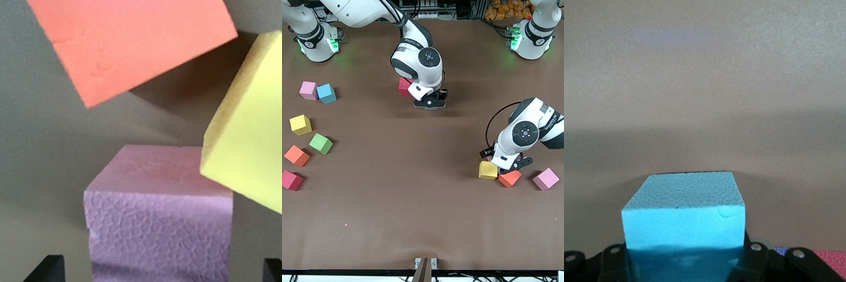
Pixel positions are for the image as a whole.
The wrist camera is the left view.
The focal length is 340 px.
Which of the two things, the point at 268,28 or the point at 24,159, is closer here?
the point at 268,28

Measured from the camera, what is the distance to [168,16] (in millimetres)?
115

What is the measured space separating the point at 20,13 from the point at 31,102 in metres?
0.047

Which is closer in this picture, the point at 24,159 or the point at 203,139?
the point at 203,139

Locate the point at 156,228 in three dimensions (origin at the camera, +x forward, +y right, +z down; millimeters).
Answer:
(135, 6, 35)

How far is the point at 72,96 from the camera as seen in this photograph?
19.6 centimetres

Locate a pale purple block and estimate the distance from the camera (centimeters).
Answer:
(162,231), 13.5 centimeters

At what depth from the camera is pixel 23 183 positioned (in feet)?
0.716

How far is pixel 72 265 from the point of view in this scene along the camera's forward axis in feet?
0.748

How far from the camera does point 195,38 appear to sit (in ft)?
0.377

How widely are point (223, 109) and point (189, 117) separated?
0.034 meters

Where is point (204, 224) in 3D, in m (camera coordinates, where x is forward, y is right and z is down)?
(0.131, 0.025, 0.033)

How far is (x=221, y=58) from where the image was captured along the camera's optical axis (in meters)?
0.171

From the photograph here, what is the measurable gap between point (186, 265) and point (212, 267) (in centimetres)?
1.0

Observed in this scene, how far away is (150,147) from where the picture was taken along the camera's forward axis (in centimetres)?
18.9

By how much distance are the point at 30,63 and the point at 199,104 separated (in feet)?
0.314

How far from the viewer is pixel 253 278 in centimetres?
20.2

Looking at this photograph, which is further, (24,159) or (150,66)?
(24,159)
